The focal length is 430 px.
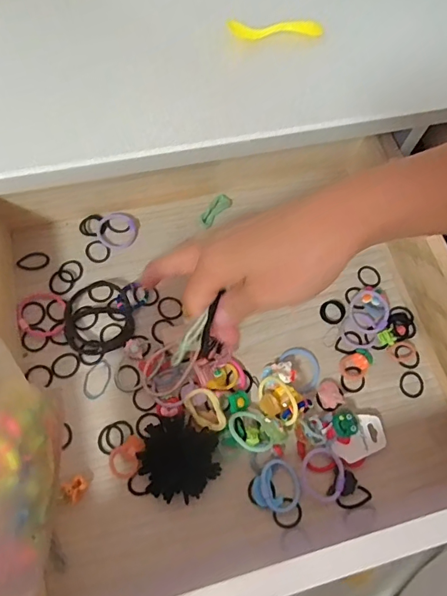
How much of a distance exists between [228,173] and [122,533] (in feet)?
1.016

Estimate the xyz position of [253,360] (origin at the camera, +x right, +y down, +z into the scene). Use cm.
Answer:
(2.5, 5.1, 35.8)

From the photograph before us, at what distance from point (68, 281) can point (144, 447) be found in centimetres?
15.1

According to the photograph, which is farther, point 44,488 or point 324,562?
point 324,562

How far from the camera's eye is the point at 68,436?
31.8cm

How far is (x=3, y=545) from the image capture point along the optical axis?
6.66 inches

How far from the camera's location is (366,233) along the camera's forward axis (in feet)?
0.701

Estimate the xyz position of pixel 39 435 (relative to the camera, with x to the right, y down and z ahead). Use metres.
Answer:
(-0.085, 0.064, 0.200)

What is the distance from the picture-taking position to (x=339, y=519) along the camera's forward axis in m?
0.310

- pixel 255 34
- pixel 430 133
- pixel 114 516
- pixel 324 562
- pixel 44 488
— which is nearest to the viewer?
pixel 44 488

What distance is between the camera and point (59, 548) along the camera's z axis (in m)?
0.293

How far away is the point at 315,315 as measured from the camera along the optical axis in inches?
14.51

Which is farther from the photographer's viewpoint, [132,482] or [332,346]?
[332,346]

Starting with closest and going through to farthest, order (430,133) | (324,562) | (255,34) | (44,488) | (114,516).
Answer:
(44,488)
(324,562)
(114,516)
(255,34)
(430,133)

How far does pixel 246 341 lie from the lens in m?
0.365

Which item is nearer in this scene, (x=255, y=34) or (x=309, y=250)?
(x=309, y=250)

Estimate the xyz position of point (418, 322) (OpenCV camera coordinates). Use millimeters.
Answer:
(165, 21, 365)

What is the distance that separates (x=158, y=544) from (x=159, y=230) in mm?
247

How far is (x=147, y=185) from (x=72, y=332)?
0.140 metres

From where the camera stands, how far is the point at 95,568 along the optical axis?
0.954 feet

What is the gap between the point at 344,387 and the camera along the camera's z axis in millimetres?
346

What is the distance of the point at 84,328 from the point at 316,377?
0.191 m

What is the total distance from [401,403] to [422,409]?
18 millimetres
